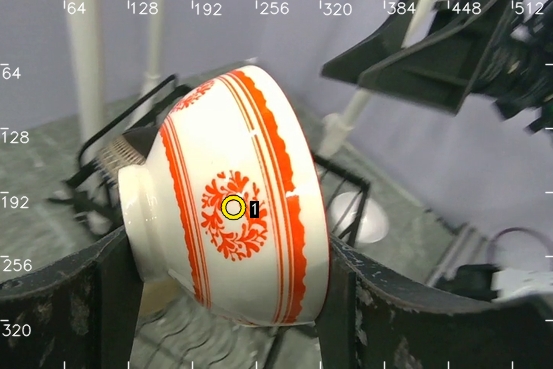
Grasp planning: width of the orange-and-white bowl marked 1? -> 64 mm
